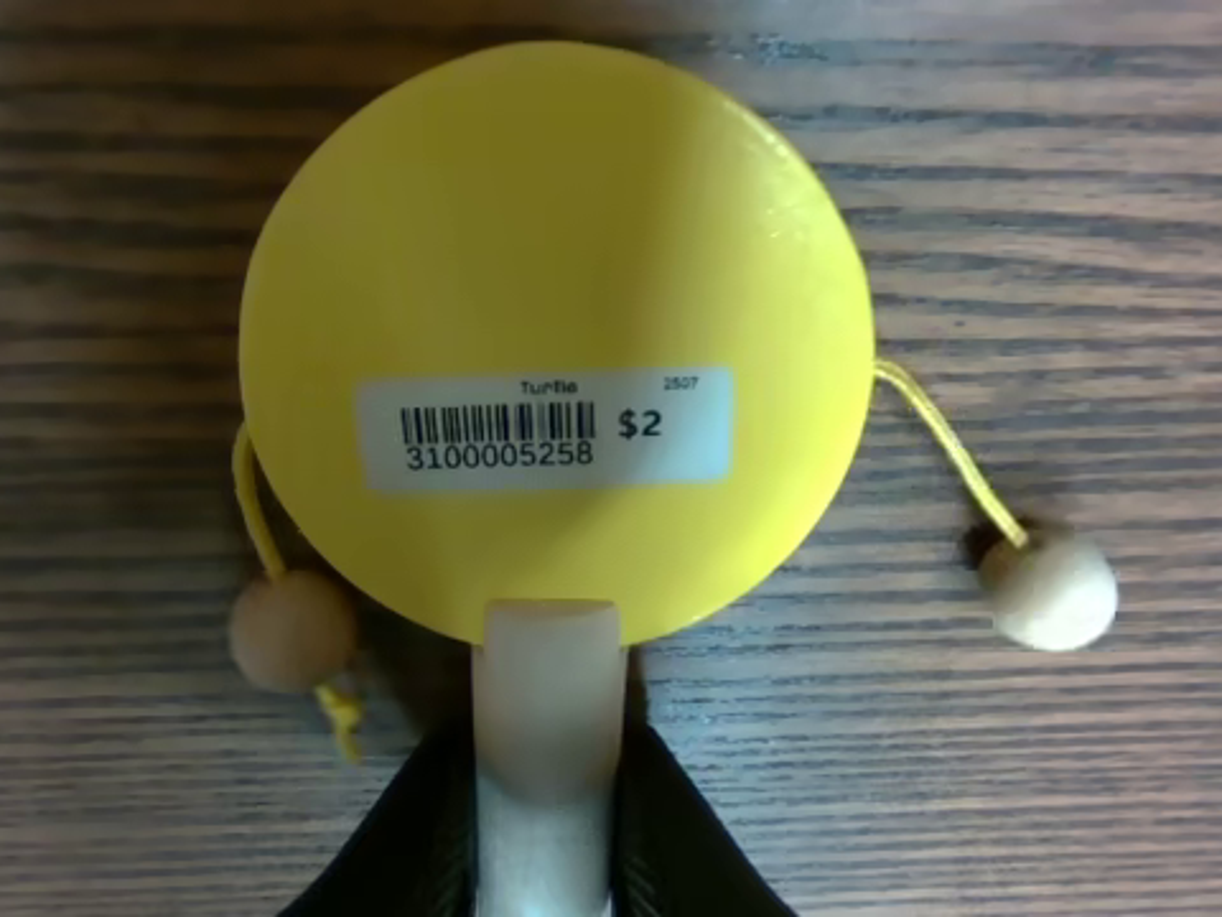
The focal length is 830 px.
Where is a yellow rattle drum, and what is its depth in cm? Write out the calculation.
Pixel: (558, 304)
Edges: (611, 49), (675, 629)
Size in the image = √((675 − 611)² + (629 − 49)²) = 584 px
True size ≈ 4.8 cm
Distance = focal length × true size / size in the image = 830 × 4.8 / 584 = 6.8 cm
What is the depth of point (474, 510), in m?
0.07
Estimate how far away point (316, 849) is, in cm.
10.4
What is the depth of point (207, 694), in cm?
9.3
